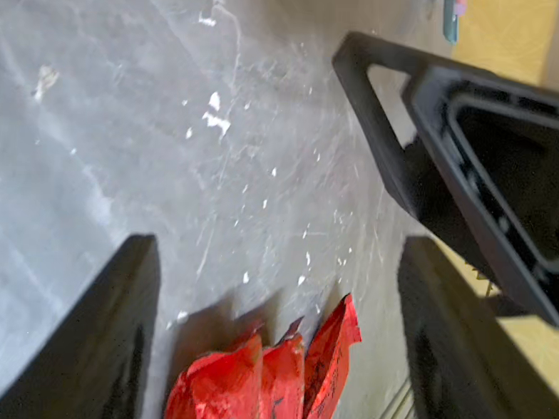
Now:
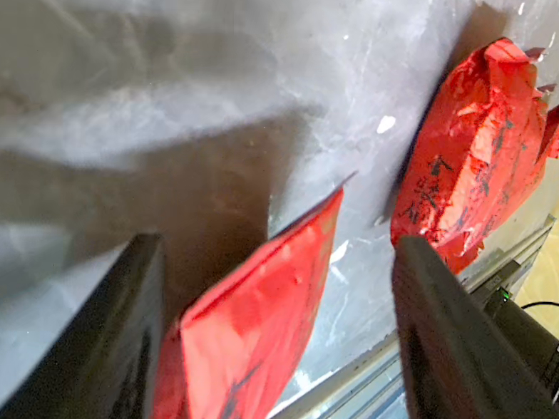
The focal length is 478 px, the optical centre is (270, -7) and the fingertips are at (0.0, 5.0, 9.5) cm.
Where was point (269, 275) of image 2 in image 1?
out of view
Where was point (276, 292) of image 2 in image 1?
out of view
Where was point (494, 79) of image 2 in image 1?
[198, 394]
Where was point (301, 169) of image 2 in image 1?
out of view
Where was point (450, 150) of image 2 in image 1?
out of view
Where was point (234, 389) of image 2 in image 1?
out of view
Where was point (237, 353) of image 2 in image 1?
out of view
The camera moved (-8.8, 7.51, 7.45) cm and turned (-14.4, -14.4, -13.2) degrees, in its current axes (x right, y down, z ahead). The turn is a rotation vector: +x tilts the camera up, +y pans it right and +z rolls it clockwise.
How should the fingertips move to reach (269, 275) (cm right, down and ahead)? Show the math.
Match in image 1: out of view, so can't triangulate
Depth ~ 11.9 cm
Right of the camera ~ 0.0 cm
Down from the camera ~ 6.6 cm
From the fingertips = (right, down, depth) - fingertips = (0.0, 6.6, 11.9) - (0.0, 5.0, 9.5) = (0.0, 1.6, 2.4) cm
Between the fingers? no
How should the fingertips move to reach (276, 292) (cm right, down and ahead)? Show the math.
Match in image 1: out of view, so can't triangulate
Depth ~ 12.2 cm
Right of the camera ~ 0.1 cm
Down from the camera ~ 7.2 cm
From the fingertips = (right, down, depth) - fingertips = (0.1, 7.2, 12.2) - (0.0, 5.0, 9.5) = (0.1, 2.2, 2.7) cm
Between the fingers? no
